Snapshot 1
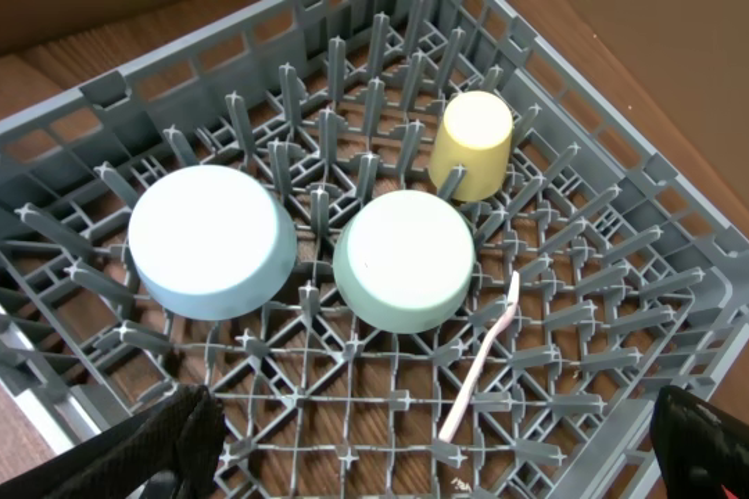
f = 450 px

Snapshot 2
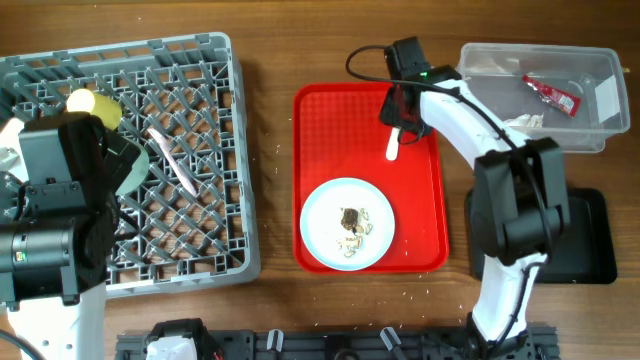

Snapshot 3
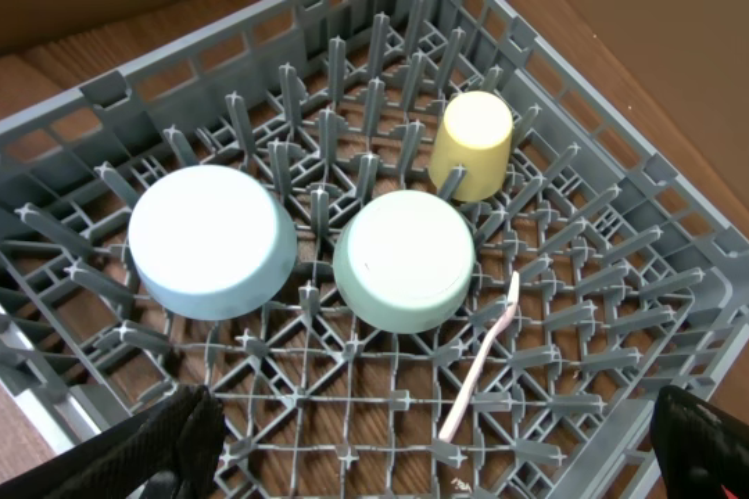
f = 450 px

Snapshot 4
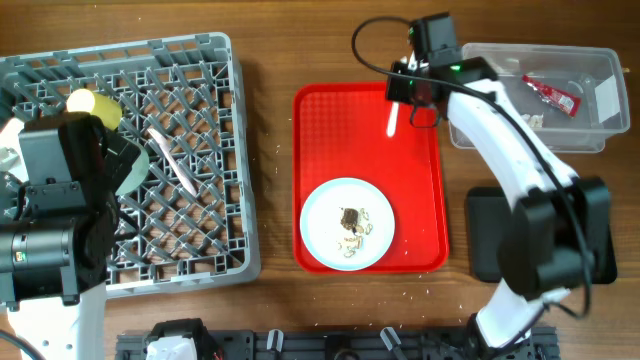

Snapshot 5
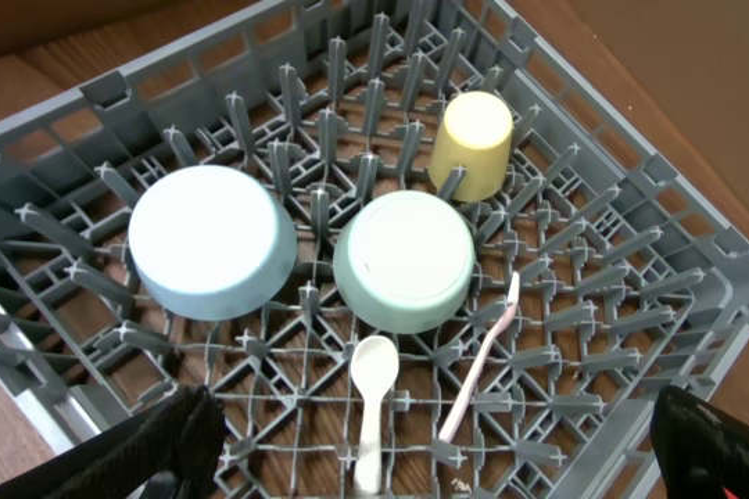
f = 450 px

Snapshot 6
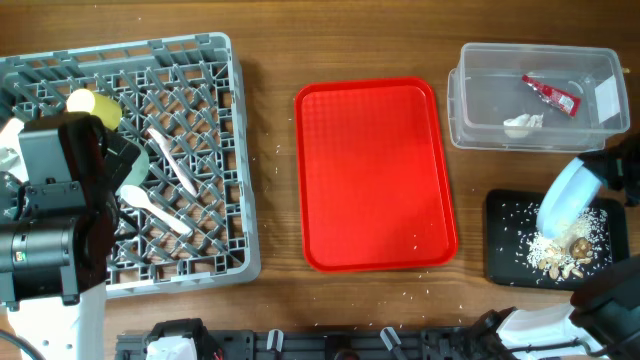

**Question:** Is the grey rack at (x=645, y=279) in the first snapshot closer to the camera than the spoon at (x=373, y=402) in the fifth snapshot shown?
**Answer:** no

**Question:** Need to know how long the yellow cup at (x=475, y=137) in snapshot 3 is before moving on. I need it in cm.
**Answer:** 10.2 centimetres

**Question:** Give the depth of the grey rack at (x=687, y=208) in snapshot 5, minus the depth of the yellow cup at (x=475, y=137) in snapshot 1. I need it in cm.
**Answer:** 6.0 centimetres

